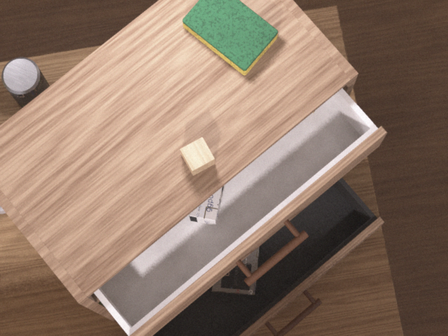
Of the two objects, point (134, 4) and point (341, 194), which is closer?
point (341, 194)

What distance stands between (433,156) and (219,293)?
3.186 ft

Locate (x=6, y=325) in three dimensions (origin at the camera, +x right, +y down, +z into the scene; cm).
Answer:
(-37.8, 27.3, 190.5)

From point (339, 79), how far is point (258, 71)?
0.107m

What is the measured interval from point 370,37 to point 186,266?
4.558 ft

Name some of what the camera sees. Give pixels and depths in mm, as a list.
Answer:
- sponge [231,31]: 1429 mm
- can [23,80]: 1863 mm

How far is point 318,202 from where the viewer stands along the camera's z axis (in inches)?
75.78

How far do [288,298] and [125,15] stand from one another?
117.5 centimetres

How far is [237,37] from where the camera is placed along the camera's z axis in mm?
1428

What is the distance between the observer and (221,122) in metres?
1.433

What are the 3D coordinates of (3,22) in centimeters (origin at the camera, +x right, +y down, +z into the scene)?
(-55.6, -36.7, 275.6)

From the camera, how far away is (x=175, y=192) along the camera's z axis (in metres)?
1.415

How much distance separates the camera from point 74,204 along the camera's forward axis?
141.4cm

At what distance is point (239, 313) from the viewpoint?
1.889m

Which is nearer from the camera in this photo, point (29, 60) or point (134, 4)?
point (29, 60)

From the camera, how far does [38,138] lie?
1431 millimetres

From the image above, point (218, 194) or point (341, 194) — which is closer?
point (218, 194)

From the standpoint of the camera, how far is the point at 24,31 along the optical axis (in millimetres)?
2750
